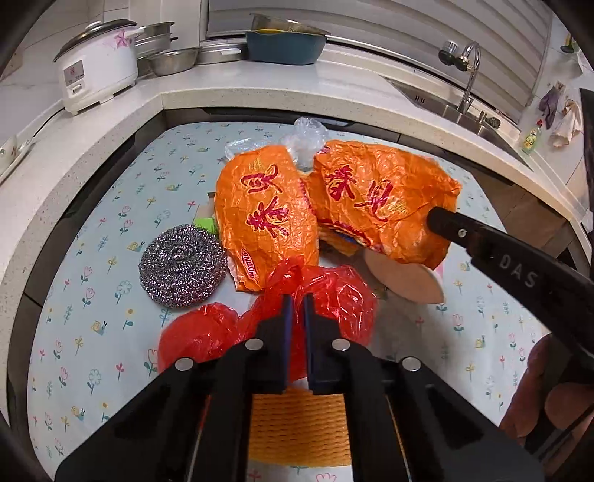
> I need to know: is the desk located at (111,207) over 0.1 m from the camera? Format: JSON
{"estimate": true}
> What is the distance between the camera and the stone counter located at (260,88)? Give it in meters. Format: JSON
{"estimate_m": 0.343}
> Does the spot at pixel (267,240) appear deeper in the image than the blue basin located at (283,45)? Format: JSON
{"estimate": false}
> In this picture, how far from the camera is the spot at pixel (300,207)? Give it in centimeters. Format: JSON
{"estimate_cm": 19.1}
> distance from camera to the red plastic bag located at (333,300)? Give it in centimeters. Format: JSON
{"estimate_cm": 12.7}
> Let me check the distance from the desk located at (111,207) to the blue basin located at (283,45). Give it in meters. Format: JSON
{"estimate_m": 0.610}
